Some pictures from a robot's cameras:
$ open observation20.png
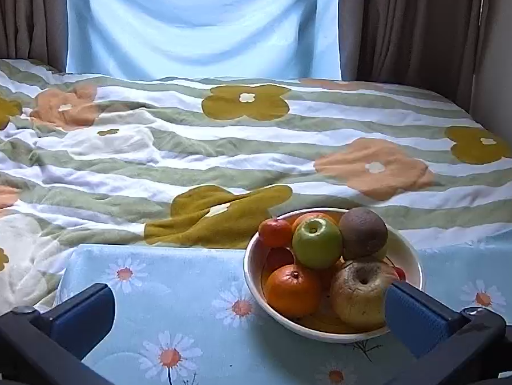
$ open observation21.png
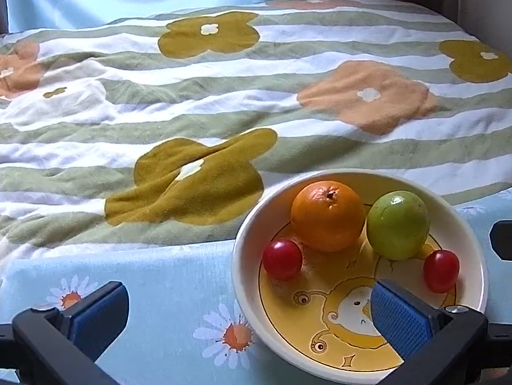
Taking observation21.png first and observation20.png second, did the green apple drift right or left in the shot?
Left
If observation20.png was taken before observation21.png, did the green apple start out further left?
Yes
